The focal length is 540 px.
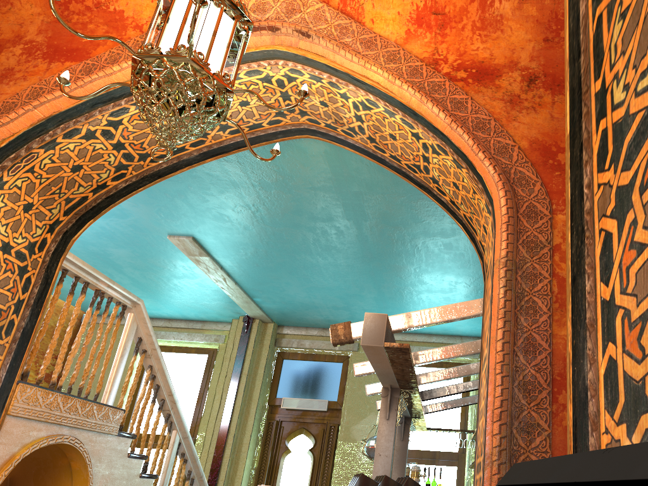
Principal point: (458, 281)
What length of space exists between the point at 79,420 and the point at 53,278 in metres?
1.35

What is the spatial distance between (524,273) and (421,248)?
4127mm

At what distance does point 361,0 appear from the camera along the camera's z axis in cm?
396

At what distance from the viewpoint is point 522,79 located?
391 cm

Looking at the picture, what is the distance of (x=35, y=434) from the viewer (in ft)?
14.5

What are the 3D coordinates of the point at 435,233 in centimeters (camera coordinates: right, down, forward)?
(-25, -62, 690)

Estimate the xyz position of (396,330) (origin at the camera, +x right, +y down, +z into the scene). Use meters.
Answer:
(-0.47, 0.40, 4.48)

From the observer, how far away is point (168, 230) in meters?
7.25

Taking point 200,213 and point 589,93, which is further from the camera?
point 200,213

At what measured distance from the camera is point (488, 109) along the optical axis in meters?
3.81

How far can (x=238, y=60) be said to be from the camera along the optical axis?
9.21 feet

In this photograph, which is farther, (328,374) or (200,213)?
(328,374)

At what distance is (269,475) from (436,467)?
3.23 metres

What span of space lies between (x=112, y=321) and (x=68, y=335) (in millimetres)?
611

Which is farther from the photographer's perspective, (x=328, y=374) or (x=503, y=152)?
(x=328, y=374)

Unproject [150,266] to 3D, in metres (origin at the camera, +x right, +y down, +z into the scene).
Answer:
(-4.81, -0.24, 8.53)

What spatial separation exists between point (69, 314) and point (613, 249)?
42.0 feet

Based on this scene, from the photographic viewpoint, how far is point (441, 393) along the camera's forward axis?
777 cm

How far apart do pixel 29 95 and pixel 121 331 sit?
868cm

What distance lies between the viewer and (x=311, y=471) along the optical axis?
34.2 ft

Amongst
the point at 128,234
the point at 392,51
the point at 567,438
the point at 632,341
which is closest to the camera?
the point at 632,341

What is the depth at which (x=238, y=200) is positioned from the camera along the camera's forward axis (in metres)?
6.39

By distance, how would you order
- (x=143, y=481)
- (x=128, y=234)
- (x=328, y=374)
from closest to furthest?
(x=143, y=481) < (x=128, y=234) < (x=328, y=374)
